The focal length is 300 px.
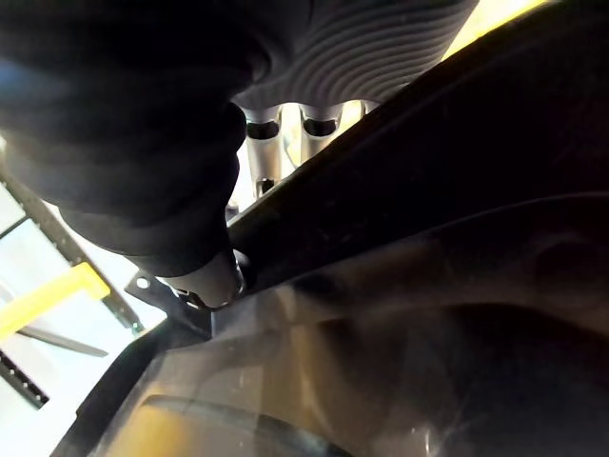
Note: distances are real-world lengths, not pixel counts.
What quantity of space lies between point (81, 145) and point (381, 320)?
9.7 centimetres

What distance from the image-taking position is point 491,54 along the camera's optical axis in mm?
75

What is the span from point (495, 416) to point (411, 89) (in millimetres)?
89

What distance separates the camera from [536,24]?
0.069 meters

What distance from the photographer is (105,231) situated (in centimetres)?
7.0

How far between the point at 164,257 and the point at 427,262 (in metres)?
0.083

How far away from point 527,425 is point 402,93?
9.0 cm

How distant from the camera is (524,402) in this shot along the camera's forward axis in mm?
76

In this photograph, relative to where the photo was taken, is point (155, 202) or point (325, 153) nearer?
point (155, 202)

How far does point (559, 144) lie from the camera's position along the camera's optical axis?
0.258 feet

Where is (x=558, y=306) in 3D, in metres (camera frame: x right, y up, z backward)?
(0.072, -0.017, -0.081)

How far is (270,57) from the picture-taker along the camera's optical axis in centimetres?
6.3

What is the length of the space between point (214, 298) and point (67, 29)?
0.264 ft

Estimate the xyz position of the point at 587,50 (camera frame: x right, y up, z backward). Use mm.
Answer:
(69, 45, -68)

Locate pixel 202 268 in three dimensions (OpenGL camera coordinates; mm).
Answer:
(-26, -7, -88)

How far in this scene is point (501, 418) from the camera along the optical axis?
77 millimetres

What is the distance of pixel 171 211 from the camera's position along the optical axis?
6.8cm

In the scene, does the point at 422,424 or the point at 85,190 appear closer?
the point at 85,190

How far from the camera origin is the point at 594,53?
0.222 feet

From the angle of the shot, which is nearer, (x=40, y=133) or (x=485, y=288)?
(x=40, y=133)

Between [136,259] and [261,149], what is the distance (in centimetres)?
8.2
